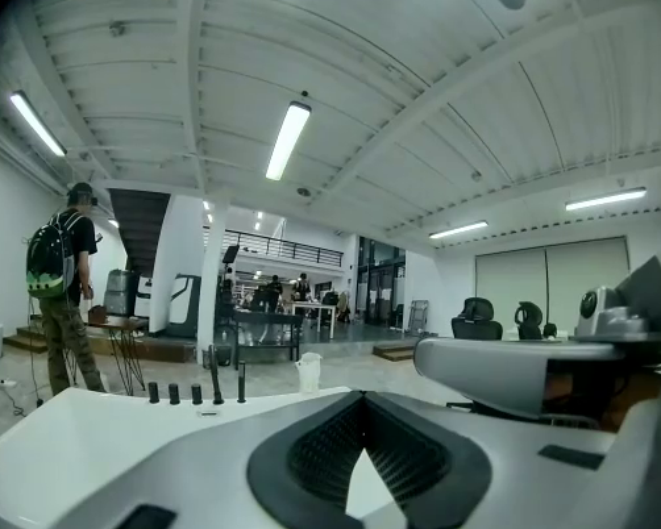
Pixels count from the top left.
Give the depth of the fittings at <216, 384> relative to the camera. In meters, please.
Answer: Looks like 0.74 m.
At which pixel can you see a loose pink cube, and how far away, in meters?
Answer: This photo doesn't show any loose pink cube.
